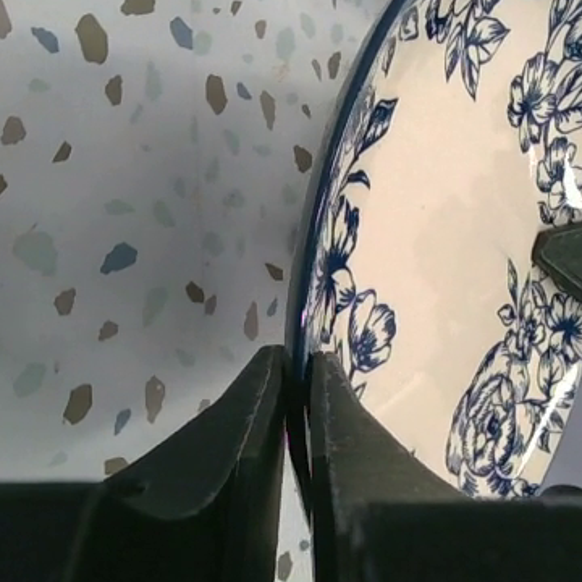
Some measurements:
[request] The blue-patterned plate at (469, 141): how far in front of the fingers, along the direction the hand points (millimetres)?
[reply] 90 millimetres.
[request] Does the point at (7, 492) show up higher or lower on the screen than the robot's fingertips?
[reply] Lower.
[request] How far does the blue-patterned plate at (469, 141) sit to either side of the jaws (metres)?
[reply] 0.055 metres right.
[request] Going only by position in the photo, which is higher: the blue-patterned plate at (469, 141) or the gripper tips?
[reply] The blue-patterned plate at (469, 141).
